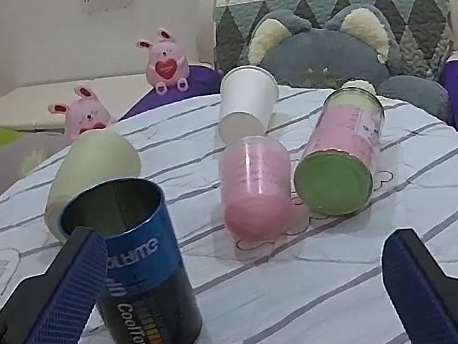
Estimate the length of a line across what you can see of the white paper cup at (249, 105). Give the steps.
Real size ≈ 6.2 cm
Opposite edges: (220, 103), (274, 107)
Apparent size = sqrt((274 - 220)^2 + (107 - 103)^2) = 54 px
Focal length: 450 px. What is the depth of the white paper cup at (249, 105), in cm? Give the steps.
Depth = focal length * real size / apparent size = 450 * 6.2 / 54 = 51.7 cm
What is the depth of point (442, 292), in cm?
8.2
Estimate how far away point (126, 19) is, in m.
1.546
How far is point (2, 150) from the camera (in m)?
1.289
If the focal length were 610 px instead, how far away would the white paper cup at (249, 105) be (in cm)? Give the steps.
Depth = focal length * real size / apparent size = 610 * 6.2 / 54 = 70.0 cm
